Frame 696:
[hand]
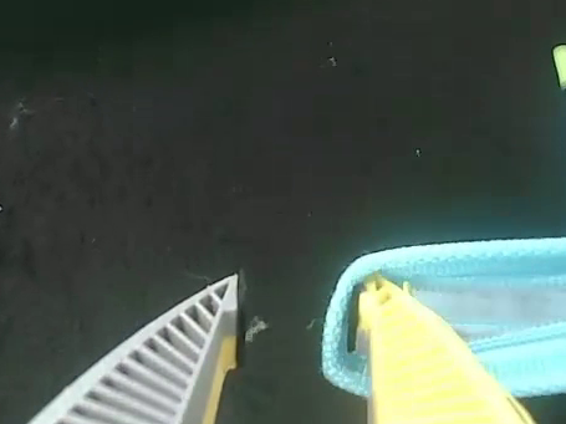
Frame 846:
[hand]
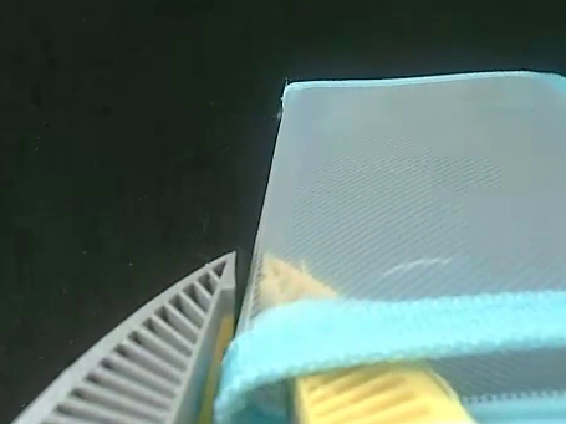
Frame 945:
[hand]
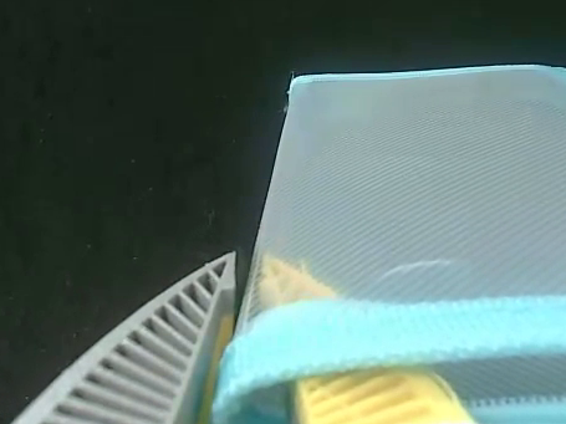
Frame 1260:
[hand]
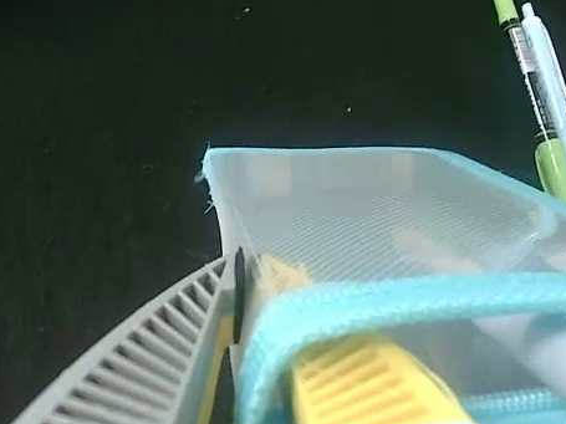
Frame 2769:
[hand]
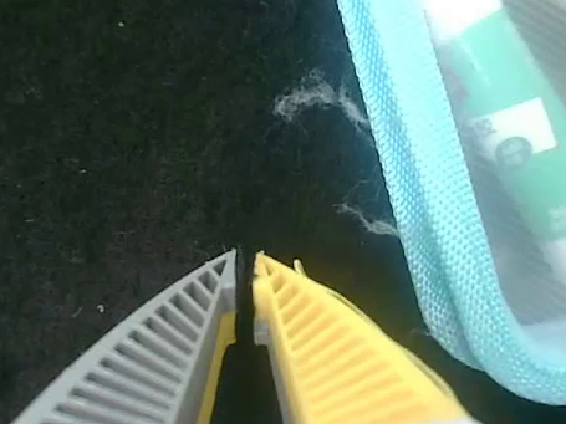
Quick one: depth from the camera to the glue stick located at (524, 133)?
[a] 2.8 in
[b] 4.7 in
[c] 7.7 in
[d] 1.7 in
b

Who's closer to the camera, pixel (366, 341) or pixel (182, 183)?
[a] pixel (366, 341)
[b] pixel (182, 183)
a

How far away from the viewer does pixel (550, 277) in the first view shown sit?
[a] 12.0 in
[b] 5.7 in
b

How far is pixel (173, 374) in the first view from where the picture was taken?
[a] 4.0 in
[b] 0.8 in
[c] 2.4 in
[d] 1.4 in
a

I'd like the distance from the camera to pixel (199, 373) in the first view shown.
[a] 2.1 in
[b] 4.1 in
b

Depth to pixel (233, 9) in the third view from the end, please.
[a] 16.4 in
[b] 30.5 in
a

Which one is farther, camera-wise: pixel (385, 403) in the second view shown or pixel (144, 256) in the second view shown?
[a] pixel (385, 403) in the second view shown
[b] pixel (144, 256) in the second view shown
b

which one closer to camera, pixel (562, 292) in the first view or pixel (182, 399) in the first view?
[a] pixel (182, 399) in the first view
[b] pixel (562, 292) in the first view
a

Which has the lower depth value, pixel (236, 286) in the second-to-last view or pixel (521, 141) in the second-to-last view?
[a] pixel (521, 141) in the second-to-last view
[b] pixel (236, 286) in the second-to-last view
b

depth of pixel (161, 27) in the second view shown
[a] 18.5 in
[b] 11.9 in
b

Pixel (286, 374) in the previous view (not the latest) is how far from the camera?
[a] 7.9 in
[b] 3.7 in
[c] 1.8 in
b

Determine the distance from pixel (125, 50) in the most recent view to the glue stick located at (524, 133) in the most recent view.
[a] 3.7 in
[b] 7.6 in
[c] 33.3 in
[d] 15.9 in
a

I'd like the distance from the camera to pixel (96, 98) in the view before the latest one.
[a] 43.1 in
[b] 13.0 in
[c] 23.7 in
b

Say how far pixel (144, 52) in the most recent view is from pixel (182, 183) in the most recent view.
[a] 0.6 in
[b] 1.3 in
b

